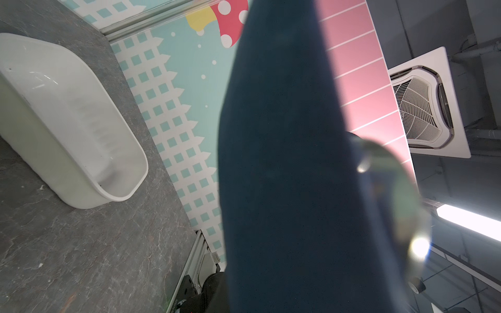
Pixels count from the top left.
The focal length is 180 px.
Prompt: I need the distance between the fingertips and the white tub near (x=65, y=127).
Response: 0.404 m

